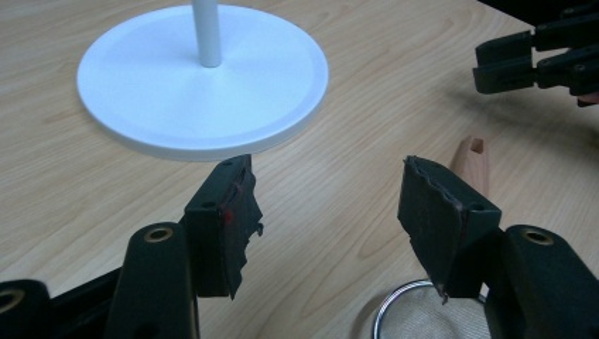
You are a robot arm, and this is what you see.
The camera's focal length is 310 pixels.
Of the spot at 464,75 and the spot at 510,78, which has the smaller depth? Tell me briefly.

the spot at 510,78

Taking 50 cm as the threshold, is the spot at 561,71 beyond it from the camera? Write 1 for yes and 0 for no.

0

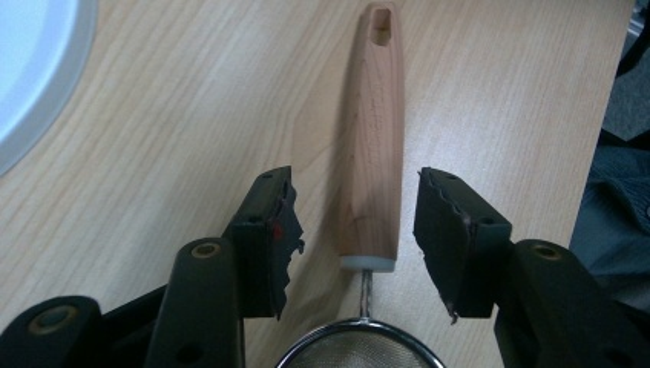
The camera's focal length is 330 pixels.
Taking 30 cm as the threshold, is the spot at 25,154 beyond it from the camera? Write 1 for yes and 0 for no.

0

